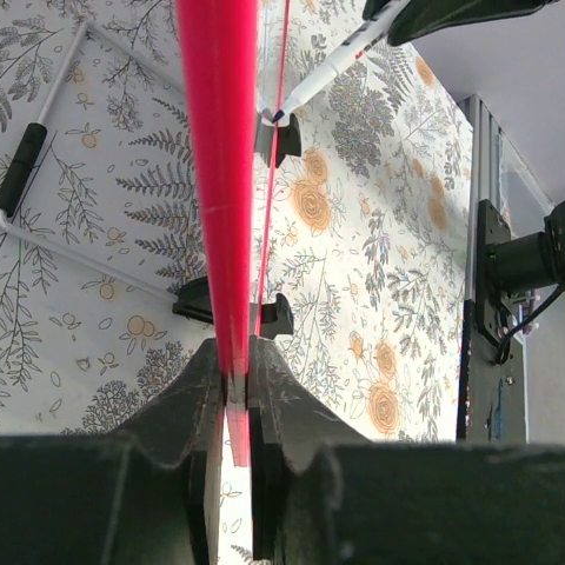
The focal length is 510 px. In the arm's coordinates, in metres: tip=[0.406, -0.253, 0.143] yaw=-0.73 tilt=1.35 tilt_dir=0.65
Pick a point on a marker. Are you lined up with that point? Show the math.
Marker: at (370, 34)
Where the gripper would land if it went straight down: (74, 410)
Error right in the image ≈ 0.050 m
Error up in the image ≈ 0.145 m
Image right, in the arm's axes = (cos(yaw), sin(yaw)) = (cos(-0.73), sin(-0.73)) = (0.745, -0.667)
Image up, in the arm's axes = (-sin(yaw), cos(yaw)) = (0.667, 0.745)
Move = error right · image right + error up · image up = 0.050 · (0.745, -0.667) + 0.145 · (0.667, 0.745) = (0.134, 0.075) m
New position = tip + move = (0.406, -0.253) + (0.134, 0.075) = (0.540, -0.178) m
Distance to move = √(0.134² + 0.075²) = 0.154 m
Lined up (within 0.02 m)? 0.154 ≥ 0.02, so no
